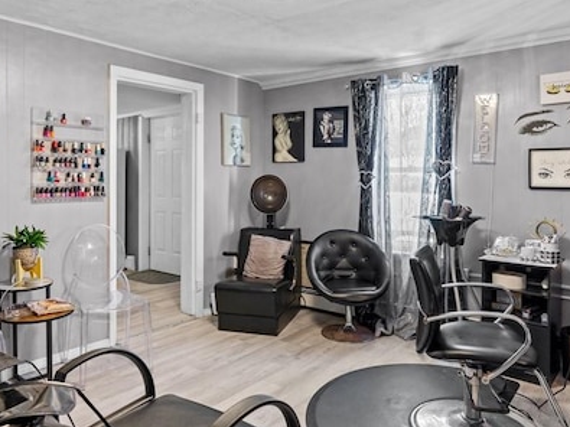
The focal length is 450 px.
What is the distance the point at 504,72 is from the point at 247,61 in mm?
2180

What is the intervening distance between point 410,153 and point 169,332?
2.72m

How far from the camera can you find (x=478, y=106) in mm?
3753

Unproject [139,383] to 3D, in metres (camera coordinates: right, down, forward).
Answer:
(-1.00, 1.15, 3.04)

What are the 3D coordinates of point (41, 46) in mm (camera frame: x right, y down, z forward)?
(-1758, -1201, 3144)

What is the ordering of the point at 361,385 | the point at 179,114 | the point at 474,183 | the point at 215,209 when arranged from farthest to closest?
the point at 179,114 > the point at 215,209 > the point at 474,183 > the point at 361,385

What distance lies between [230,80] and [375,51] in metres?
1.61

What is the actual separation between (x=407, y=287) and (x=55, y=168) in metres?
3.12

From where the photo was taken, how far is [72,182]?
3378 mm

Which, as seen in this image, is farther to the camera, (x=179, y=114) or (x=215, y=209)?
(x=179, y=114)

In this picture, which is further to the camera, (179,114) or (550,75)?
(179,114)

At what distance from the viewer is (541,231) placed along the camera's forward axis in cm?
348

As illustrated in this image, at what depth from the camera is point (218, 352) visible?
361cm

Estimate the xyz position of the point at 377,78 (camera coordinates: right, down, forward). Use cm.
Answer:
(86, -127, 426)

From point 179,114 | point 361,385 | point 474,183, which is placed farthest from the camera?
point 179,114

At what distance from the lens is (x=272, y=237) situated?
14.9 feet

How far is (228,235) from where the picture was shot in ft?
15.8

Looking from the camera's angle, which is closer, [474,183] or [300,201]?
[474,183]

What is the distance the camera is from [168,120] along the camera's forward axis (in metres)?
6.05

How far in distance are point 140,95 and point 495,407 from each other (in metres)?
4.81

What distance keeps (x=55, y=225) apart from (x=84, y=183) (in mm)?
387

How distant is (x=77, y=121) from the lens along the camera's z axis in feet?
11.1

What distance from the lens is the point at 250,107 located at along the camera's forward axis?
16.3ft
